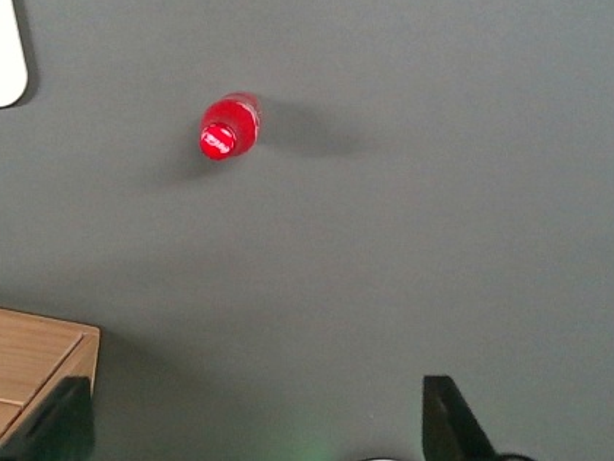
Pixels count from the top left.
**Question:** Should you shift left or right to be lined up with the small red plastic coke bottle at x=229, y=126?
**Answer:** left

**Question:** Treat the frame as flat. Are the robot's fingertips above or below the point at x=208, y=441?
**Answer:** above

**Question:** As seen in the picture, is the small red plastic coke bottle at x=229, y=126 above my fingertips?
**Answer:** yes

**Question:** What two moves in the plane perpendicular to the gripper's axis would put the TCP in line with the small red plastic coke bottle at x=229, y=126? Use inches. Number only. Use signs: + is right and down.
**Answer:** [-1.4, -2.7]

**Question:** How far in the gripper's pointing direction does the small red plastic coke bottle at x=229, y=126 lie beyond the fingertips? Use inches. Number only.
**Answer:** 11.8

